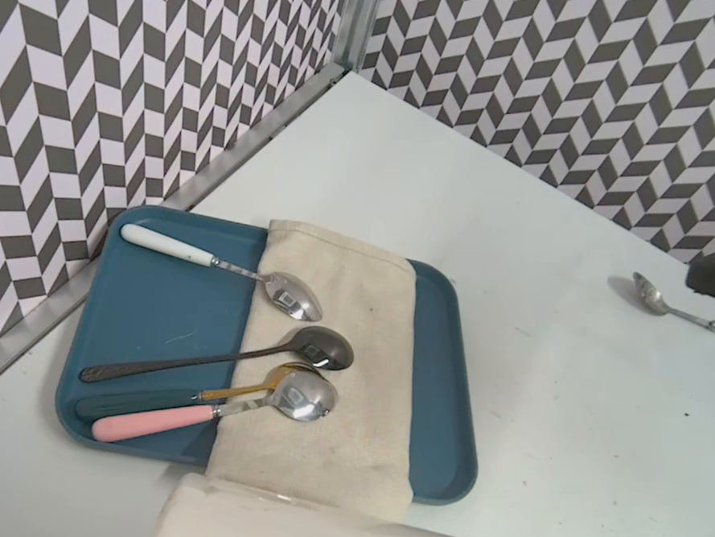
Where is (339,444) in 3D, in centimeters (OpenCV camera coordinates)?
(-1.3, 12.0, 38.3)

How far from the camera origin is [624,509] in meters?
0.458

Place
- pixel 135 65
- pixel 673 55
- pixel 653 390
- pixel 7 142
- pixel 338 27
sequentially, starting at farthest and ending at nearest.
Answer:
1. pixel 338 27
2. pixel 673 55
3. pixel 653 390
4. pixel 135 65
5. pixel 7 142

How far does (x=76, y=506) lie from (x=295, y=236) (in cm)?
28.8

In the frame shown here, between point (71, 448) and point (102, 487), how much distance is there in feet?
0.118

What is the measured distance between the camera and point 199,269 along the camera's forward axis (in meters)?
0.469

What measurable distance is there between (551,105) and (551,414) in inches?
15.25

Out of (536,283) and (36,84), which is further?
(536,283)

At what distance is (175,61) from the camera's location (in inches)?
17.93

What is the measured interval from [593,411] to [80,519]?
437 mm

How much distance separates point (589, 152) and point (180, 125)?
50.1cm

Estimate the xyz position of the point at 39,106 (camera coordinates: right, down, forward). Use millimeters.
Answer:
(-204, -98, 335)

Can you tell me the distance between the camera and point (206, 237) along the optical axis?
19.39 inches

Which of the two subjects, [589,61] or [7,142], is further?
[589,61]

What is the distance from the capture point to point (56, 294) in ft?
1.373

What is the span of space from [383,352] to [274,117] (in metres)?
0.317

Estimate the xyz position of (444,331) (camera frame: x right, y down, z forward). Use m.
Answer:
(0.074, 0.058, 0.516)

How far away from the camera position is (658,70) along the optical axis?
27.31 inches

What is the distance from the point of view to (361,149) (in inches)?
26.08

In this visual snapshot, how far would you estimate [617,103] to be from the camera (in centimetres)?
72.3

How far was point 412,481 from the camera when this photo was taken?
0.403m

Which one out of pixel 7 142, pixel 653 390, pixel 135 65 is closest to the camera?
pixel 7 142

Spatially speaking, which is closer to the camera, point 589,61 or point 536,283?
point 536,283
